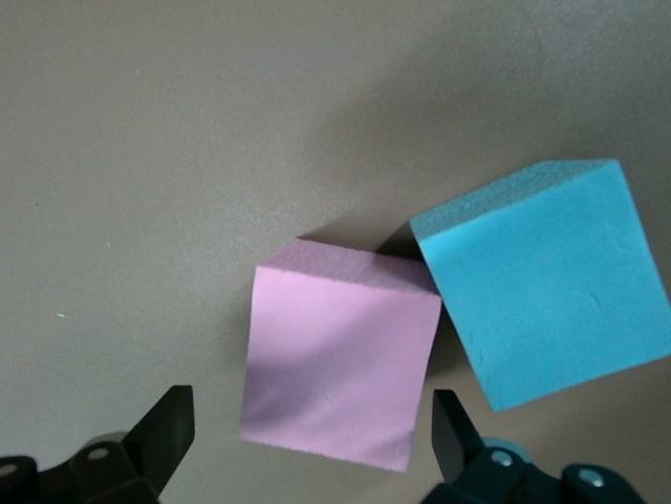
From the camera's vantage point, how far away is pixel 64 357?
0.209 m

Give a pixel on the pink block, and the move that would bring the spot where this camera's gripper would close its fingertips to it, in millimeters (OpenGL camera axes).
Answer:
(342, 366), offset (11, 27, 33)

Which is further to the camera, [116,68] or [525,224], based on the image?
[116,68]

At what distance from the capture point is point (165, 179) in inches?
7.27

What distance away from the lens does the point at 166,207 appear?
187 mm

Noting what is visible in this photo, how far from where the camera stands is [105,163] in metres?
0.186

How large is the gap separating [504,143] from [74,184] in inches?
7.66

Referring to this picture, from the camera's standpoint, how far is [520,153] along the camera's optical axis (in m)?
0.167

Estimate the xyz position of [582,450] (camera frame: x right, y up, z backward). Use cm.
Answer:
(11.6, -9.2, -19.1)

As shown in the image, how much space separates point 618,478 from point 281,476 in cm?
16.3

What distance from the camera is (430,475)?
0.203 metres

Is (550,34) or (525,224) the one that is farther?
(550,34)

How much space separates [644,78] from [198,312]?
214 mm

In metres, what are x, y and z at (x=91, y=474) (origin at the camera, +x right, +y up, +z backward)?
(-0.059, -0.052, -0.097)

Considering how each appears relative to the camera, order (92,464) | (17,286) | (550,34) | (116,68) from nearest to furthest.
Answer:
1. (92,464)
2. (550,34)
3. (116,68)
4. (17,286)

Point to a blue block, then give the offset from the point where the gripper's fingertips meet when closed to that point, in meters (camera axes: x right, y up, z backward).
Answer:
(545, 282), offset (0.071, 0.054, 0.045)

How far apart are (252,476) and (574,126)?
22.5 cm

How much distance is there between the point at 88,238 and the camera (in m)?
0.195

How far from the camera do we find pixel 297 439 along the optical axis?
0.452 ft
